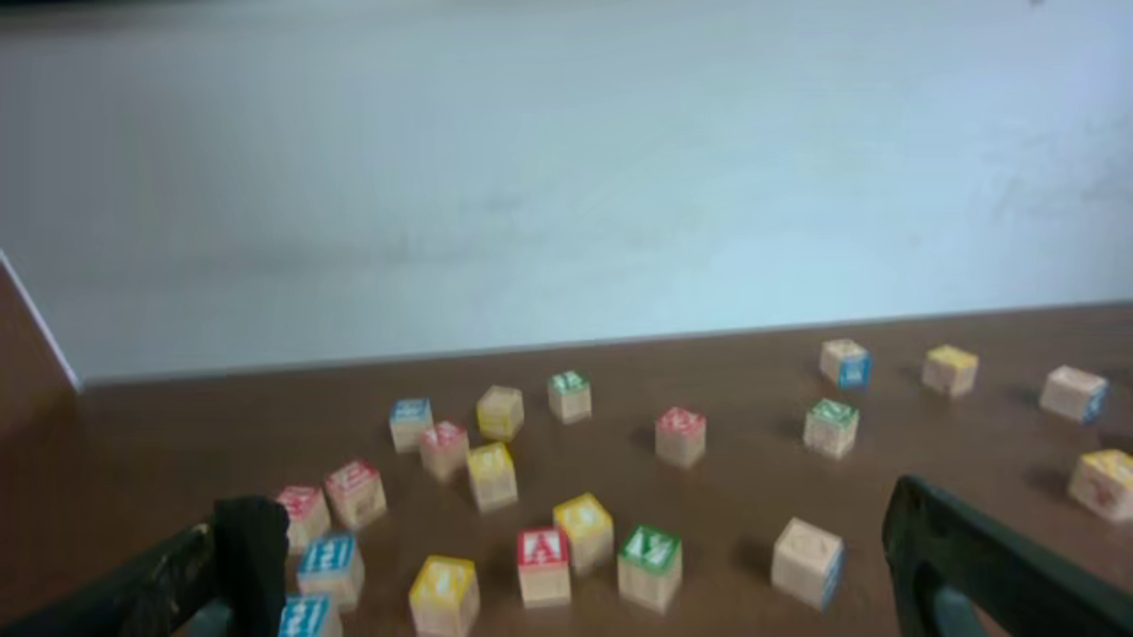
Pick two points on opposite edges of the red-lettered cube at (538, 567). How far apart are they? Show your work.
Real size ~ 3.0 cm
Opposite edges: (520, 569), (569, 564)
Apparent size = sqrt((569 - 520)**2 + (569 - 564)**2) = 49 px
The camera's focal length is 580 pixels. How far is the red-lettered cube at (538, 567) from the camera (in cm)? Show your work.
Depth = focal length * real size / apparent size = 580 * 3.0 / 49 = 35.5 cm
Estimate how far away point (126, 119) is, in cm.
55.9
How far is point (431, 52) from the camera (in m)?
0.544
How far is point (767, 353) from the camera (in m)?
0.623
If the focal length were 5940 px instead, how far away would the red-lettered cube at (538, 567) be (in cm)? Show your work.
Depth = focal length * real size / apparent size = 5940 * 3.0 / 49 = 363.7 cm
